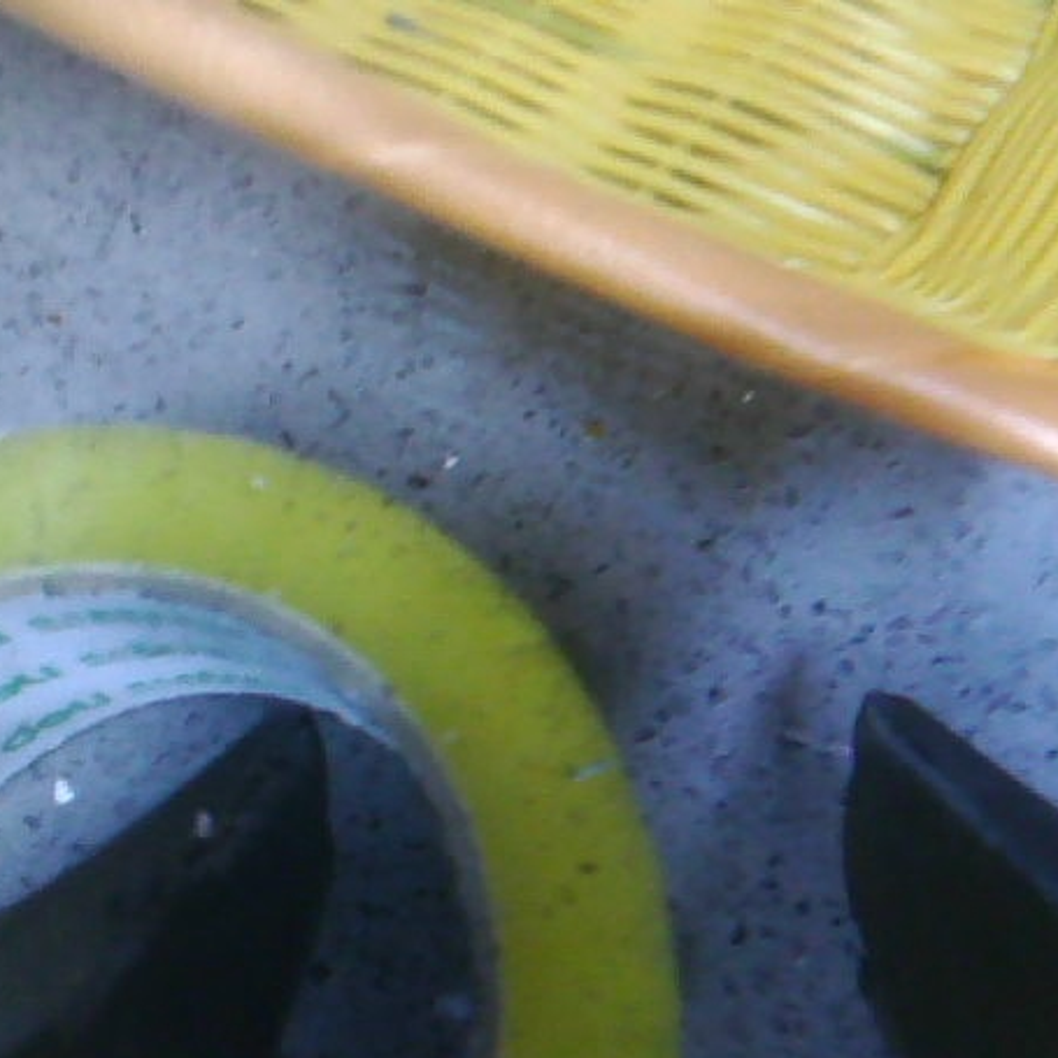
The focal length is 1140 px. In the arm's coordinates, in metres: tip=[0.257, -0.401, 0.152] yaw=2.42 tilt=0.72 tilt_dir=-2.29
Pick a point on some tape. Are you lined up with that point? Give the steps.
Tape: at (49, 582)
Going straight down, the gripper lands at: (576, 837)
Gap right in the image ≈ -0.050 m
Gap up in the image ≈ 0.021 m
Image right, in the arm's axes = (cos(yaw), sin(yaw)) = (cos(2.42), sin(2.42)) = (-0.751, 0.661)
Image up, in the arm's axes = (-sin(yaw), cos(yaw)) = (-0.661, -0.751)
Move = gap right × image right + gap up × image up = -0.050 × (-0.751, 0.661) + 0.021 × (-0.661, -0.751) = (0.024, -0.049) m
New position = tip + move = (0.257, -0.401) + (0.024, -0.049) = (0.281, -0.450) m
Length of the move = √(0.024² + (-0.049)²) = 0.055 m
Lined up (within 0.02 m)? 0.055 ≥ 0.02, so no
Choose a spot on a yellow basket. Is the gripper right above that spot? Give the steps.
Yellow basket: at (917, 208)
Going straight down, the gripper lands at: (576, 837)
Gap right in the image ≈ 0.050 m
Gap up in the image ≈ 0.095 m
Image right, in the arm's axes = (cos(yaw), sin(yaw)) = (cos(2.42), sin(2.42)) = (-0.751, 0.661)
Image up, in the arm's axes = (-sin(yaw), cos(yaw)) = (-0.661, -0.751)
Move = gap right × image right + gap up × image up = 0.050 × (-0.751, 0.661) + 0.095 × (-0.661, -0.751) = (-0.100, -0.038) m
New position = tip + move = (0.257, -0.401) + (-0.100, -0.038) = (0.157, -0.439) m
Length of the move = √((-0.100)² + (-0.038)²) = 0.107 m
Lined up (within 0.02 m)? 0.107 ≥ 0.02, so no
